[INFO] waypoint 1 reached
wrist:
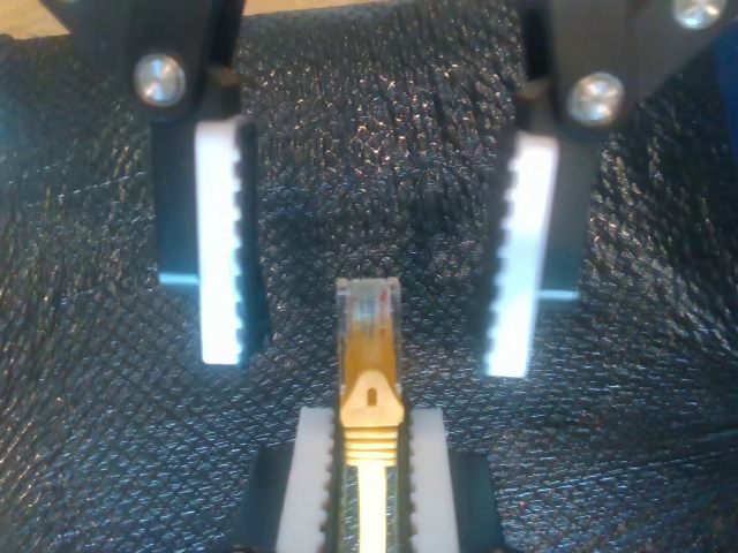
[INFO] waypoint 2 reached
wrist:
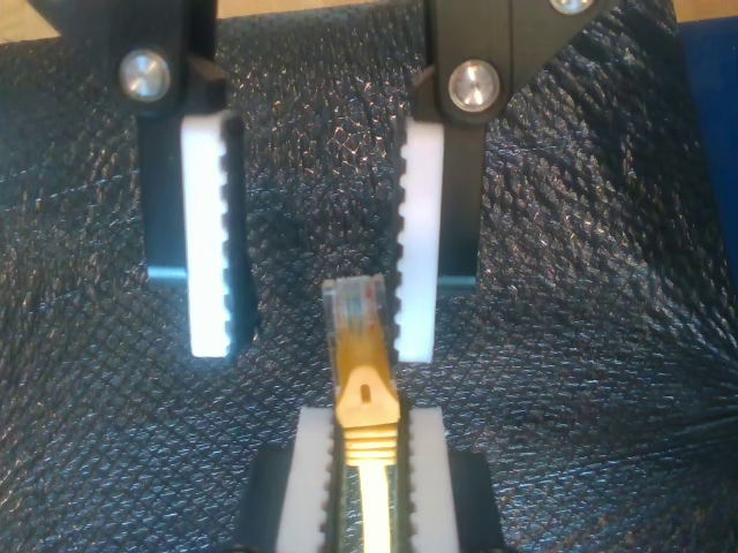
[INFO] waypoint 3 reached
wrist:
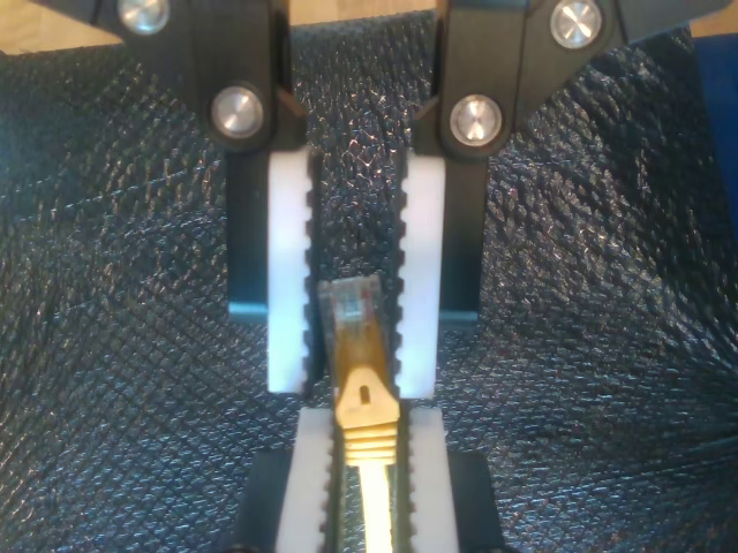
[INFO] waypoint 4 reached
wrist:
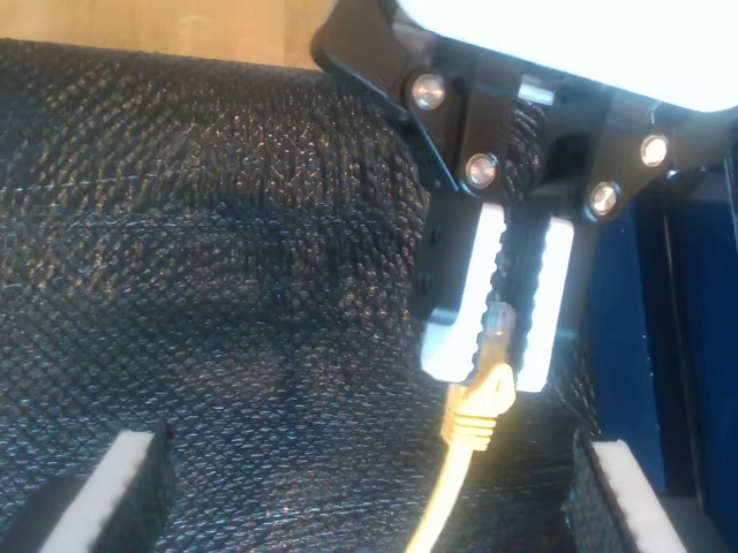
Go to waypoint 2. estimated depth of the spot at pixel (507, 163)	47.4 centimetres
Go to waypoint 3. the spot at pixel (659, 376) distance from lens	44.9 centimetres
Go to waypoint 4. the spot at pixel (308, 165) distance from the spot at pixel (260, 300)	11.3 centimetres
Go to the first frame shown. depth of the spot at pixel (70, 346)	45.8 centimetres
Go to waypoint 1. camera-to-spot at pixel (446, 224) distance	46.3 centimetres
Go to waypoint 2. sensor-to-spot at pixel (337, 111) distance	48.0 centimetres
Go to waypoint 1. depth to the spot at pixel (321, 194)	46.8 centimetres
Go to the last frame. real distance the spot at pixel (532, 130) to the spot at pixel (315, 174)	19.2 centimetres
